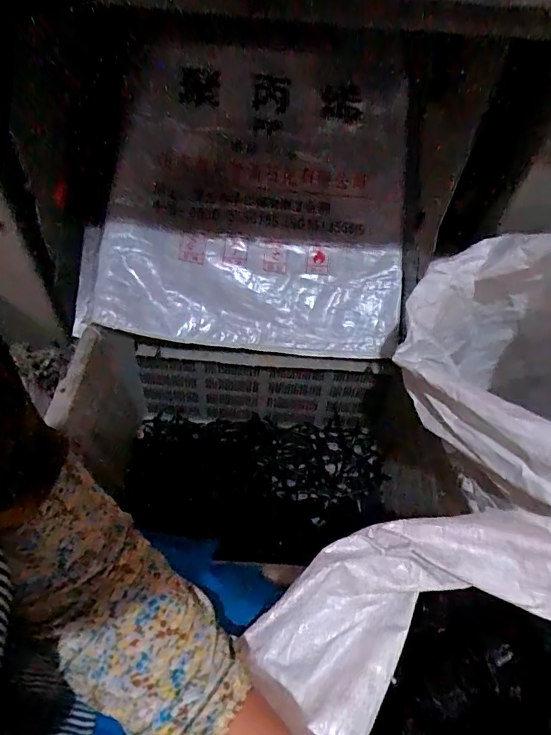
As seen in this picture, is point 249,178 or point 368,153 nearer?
point 368,153

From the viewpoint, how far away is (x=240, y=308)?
0.878 meters

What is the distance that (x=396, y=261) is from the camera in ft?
2.875

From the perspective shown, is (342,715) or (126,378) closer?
(342,715)

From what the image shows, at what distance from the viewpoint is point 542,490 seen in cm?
50.8

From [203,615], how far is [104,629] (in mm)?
72

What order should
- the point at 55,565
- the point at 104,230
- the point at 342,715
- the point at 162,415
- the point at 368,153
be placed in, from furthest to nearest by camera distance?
the point at 162,415, the point at 104,230, the point at 368,153, the point at 342,715, the point at 55,565

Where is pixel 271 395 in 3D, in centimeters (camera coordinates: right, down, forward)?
(-0.7, 5.8, 96.1)

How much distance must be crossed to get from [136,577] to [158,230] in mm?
699

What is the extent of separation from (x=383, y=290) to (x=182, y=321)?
1.253 ft

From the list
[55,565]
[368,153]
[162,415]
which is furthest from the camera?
[162,415]

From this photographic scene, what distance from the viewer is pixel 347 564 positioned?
41.3 centimetres

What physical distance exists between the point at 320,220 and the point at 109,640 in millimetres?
809

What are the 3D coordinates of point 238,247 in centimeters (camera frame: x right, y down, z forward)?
(-7.1, -23.2, 89.2)

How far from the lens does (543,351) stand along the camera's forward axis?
76.5cm

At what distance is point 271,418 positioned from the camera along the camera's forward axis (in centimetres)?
100.5

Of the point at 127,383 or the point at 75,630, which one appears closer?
the point at 75,630

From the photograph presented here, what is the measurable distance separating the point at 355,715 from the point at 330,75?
0.831m

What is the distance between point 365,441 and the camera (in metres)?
1.008

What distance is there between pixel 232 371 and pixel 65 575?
0.604 metres

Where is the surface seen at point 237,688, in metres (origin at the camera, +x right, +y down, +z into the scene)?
(-0.027, 0.229, 0.332)

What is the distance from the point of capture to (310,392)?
0.953 metres

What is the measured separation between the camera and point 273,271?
903mm
